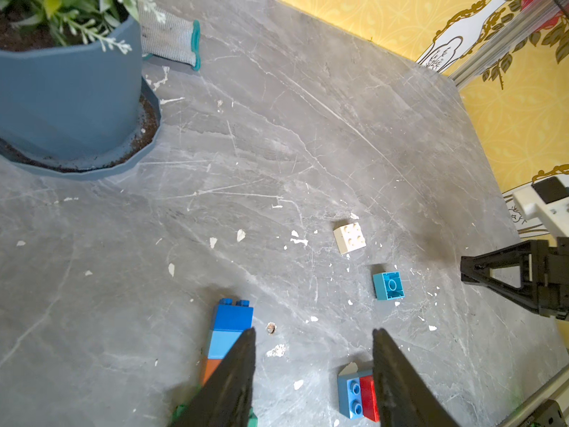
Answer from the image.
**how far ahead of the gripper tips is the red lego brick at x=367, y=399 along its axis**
Approx. 7.0 centimetres

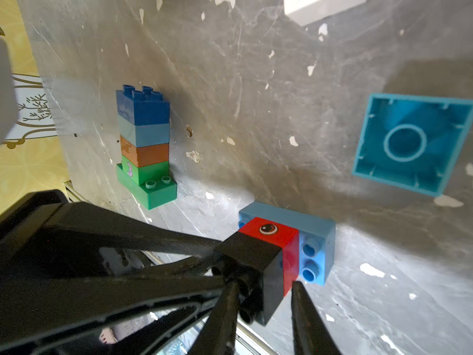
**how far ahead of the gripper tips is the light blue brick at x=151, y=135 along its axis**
Approx. 11.9 centimetres

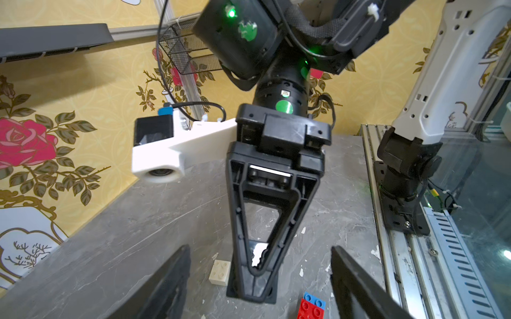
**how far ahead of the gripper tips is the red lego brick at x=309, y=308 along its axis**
Approx. 6.9 centimetres

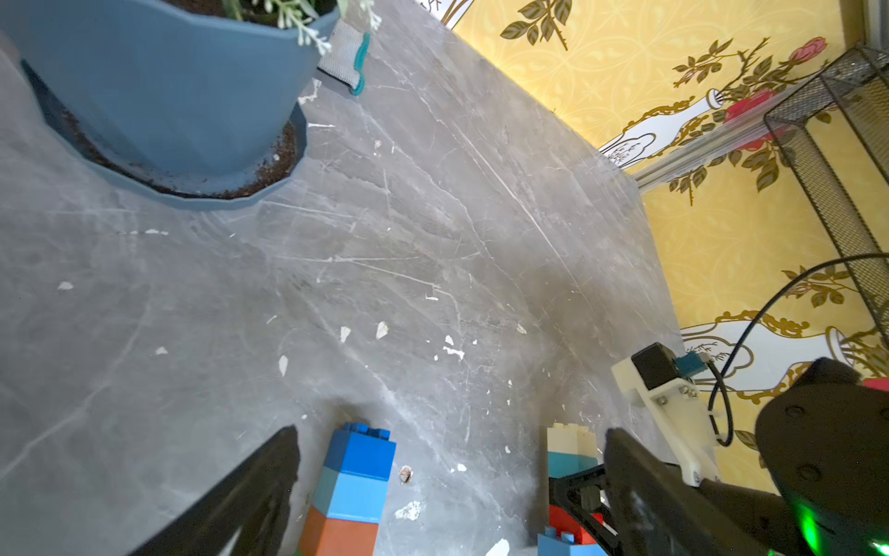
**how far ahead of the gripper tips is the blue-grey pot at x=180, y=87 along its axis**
Approx. 8.0 centimetres

